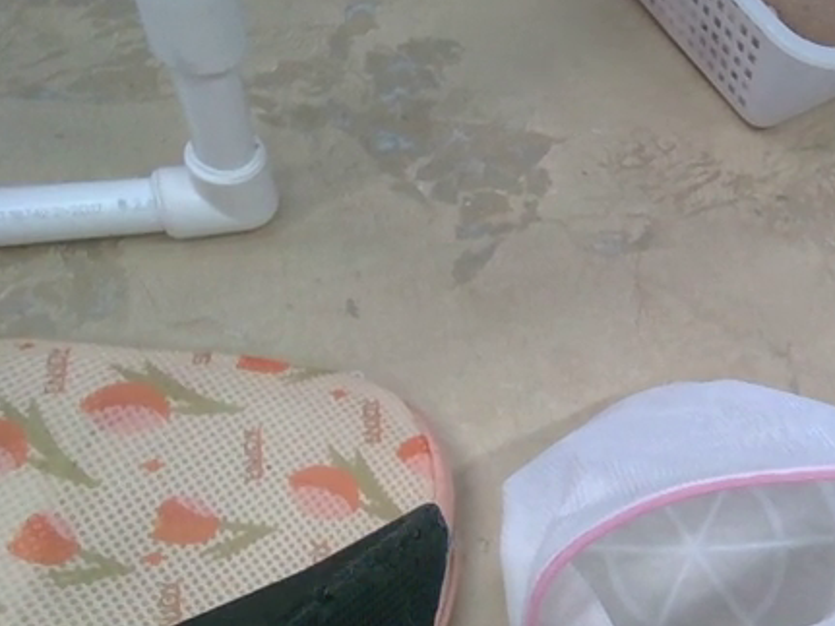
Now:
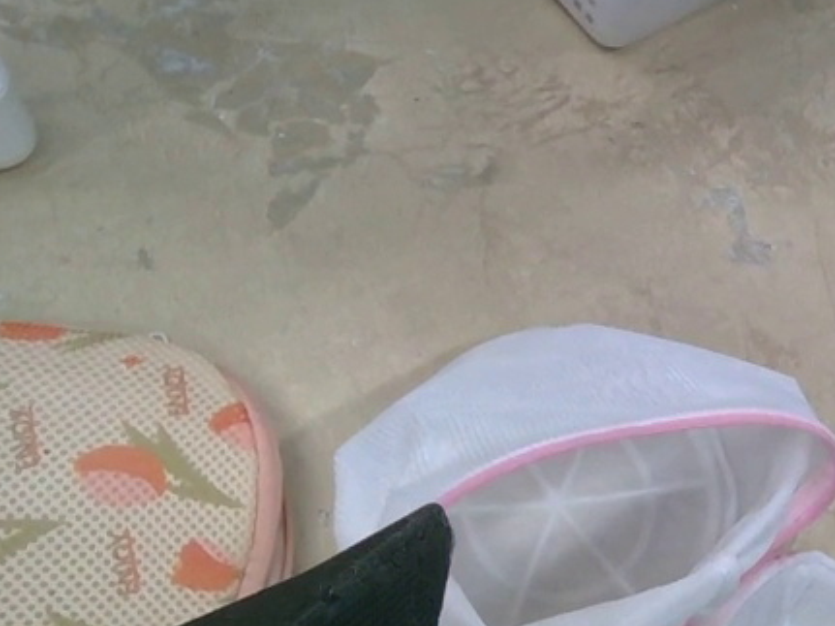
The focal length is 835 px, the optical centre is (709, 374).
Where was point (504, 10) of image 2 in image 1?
[665, 95]
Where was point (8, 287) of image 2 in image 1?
[246, 328]
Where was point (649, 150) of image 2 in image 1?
[793, 221]
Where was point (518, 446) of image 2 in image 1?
[668, 485]
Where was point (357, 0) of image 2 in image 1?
[538, 88]
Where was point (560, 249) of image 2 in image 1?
[706, 311]
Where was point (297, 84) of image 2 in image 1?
[484, 160]
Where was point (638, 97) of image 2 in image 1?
[783, 173]
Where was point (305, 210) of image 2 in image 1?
[484, 269]
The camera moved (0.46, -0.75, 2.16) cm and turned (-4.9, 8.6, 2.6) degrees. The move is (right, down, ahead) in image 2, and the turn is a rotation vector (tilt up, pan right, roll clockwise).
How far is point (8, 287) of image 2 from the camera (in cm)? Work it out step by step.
Same point in image 1: (246, 328)
Lens distortion: too large to triangulate
Depth ≈ 33.1 cm
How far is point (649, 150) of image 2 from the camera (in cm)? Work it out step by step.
Same point in image 1: (793, 221)
Lens distortion: small
Corrected for the turn = (793, 221) rotated by (4.9, -8.6, -2.6) degrees = (659, 145)
Shift in x = 659 - 649 = 10 px
Pixels from centre = 659 - 709 = -50 px
Depth = (focal length · move right - pixels from centre · move ahead) / shift = (835 · 0.46 - (-50) · 2.16) / 10 = (384.1 - (-108)) / 10 = 492.1 / 10 = 49.2 cm
